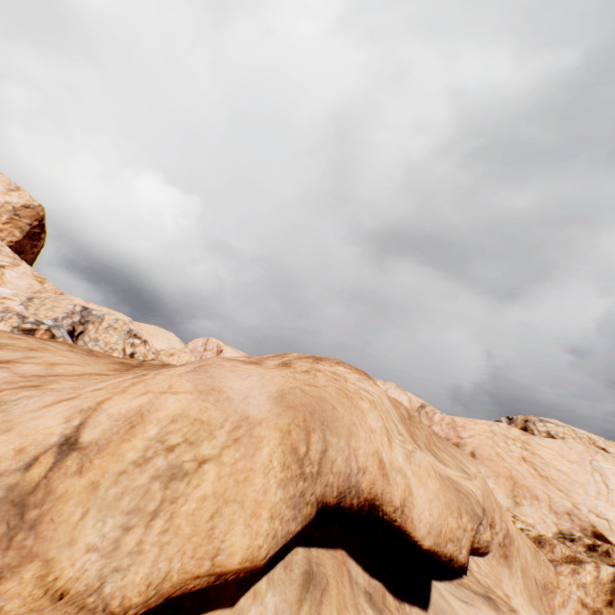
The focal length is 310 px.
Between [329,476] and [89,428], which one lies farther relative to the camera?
[329,476]

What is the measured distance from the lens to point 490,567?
789cm

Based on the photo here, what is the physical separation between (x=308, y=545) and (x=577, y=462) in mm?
27282

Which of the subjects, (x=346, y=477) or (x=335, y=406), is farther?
(x=335, y=406)

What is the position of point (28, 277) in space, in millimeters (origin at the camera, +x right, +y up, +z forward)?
(-30100, 3264, 33156)

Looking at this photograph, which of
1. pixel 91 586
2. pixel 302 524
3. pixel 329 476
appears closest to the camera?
pixel 91 586

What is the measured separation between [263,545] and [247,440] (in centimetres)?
108

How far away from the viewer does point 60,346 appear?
22.2 ft

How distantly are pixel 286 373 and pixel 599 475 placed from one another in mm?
27396

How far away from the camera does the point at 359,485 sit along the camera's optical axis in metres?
4.58

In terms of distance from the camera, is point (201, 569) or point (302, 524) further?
point (302, 524)

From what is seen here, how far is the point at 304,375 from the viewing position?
222 inches

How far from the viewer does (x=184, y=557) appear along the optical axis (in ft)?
9.53

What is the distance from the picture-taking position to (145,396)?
13.5 feet

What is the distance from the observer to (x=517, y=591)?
26.5ft

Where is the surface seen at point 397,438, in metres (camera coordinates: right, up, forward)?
(1.71, -2.50, 5.86)

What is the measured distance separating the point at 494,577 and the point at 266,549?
781 cm

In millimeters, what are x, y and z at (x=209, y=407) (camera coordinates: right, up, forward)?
(-1299, -1324, 4055)

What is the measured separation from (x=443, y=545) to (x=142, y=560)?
15.4 feet

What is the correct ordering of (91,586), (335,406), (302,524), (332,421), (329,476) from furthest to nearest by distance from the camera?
(335,406), (332,421), (329,476), (302,524), (91,586)

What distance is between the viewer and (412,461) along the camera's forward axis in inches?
218

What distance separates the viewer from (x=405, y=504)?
197 inches

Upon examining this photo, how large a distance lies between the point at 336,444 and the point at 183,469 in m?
2.19
